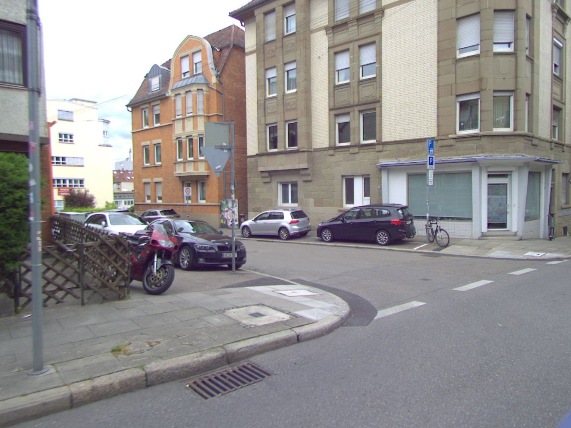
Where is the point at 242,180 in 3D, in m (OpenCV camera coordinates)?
(-3.25, -2.49, 29.14)

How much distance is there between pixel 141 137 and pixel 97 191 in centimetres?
4051

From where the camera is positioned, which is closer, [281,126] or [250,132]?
[281,126]

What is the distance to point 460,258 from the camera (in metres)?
12.5

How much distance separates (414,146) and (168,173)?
66.3ft

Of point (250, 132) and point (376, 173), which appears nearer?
point (376, 173)

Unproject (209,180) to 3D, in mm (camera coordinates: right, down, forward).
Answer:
(-5452, -2339, 27689)

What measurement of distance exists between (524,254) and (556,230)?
22.9 ft

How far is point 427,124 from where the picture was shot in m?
17.8

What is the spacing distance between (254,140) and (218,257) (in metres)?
16.1

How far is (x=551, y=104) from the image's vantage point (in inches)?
726

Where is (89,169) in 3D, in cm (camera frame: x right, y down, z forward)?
(-3418, -750, 6683)

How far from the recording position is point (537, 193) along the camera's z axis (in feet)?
58.7

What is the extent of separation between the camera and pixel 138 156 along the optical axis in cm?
3385

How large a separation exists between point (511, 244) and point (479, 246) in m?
1.32

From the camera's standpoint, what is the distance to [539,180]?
60.7 ft

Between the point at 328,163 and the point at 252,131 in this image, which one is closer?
the point at 328,163

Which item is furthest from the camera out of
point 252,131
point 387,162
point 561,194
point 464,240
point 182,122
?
point 182,122

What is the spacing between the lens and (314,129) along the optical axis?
21.7m

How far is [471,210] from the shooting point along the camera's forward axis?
1699 cm

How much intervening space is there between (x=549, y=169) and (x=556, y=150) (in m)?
1.64

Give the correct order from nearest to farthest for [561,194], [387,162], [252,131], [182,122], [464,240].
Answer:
1. [464,240]
2. [387,162]
3. [561,194]
4. [252,131]
5. [182,122]

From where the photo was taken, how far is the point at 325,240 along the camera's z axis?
1783 centimetres
